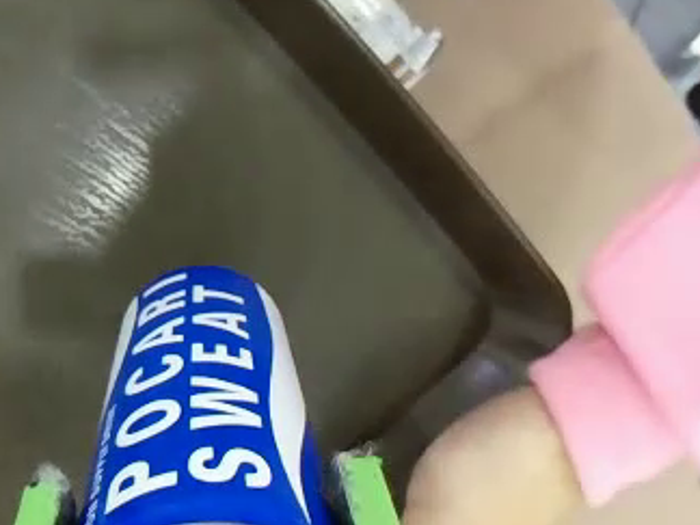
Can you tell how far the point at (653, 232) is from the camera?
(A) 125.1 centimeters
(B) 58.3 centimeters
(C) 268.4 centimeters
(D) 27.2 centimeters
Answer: (D) 27.2 centimeters
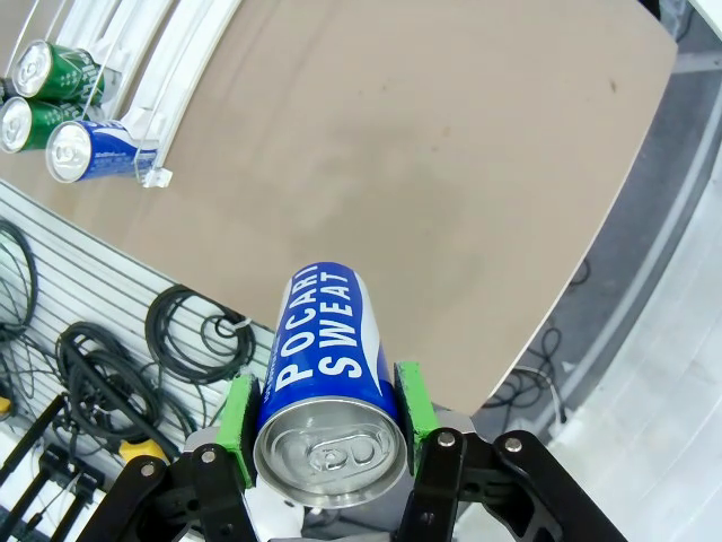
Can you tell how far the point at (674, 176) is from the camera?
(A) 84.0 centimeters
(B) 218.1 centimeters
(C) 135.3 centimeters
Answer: (C) 135.3 centimeters
